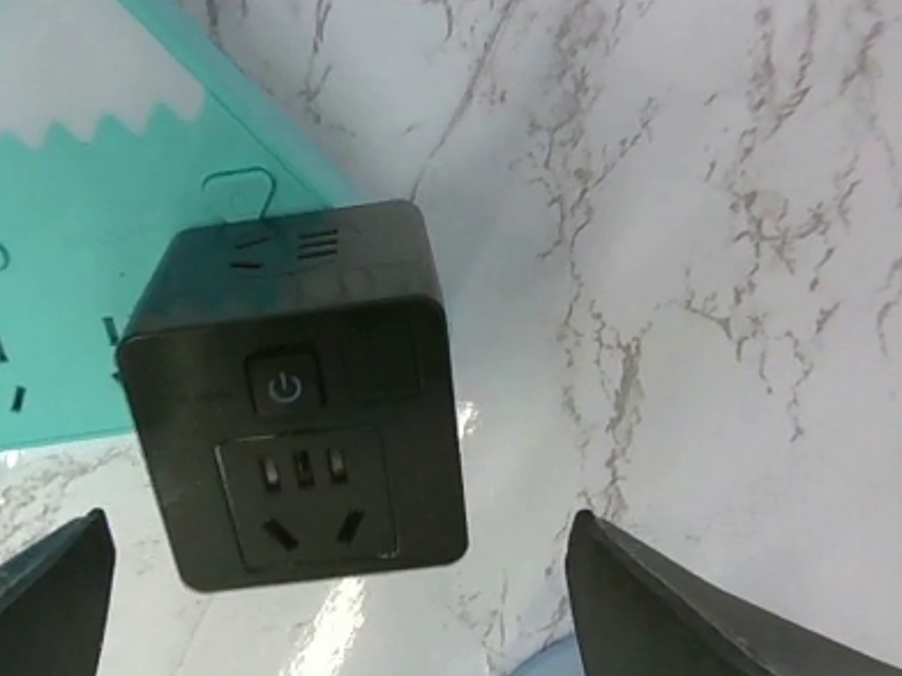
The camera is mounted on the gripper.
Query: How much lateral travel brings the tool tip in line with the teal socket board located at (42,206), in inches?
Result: Should be 2.7 inches to the left.
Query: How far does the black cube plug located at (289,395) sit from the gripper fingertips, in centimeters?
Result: 2.7 centimeters.
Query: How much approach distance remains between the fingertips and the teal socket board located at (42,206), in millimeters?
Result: 89 millimeters in the pointing direction.
